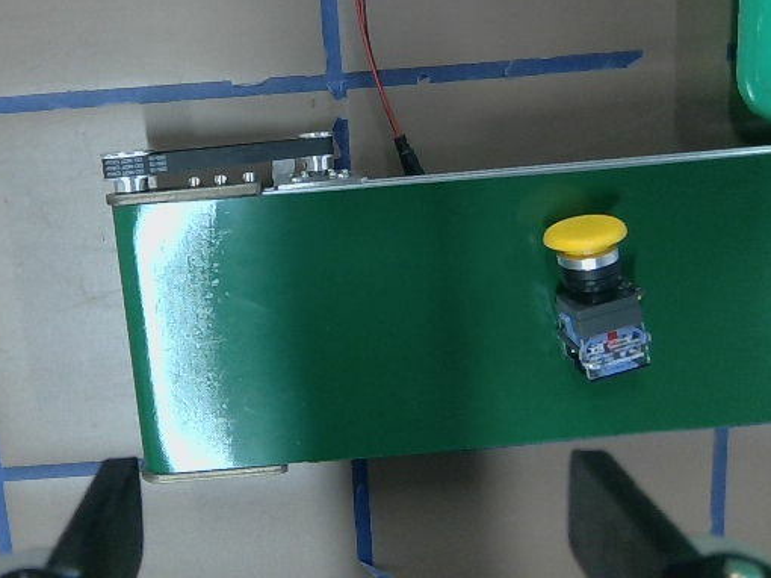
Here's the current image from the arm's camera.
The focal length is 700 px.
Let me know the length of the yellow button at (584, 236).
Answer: 40 mm.
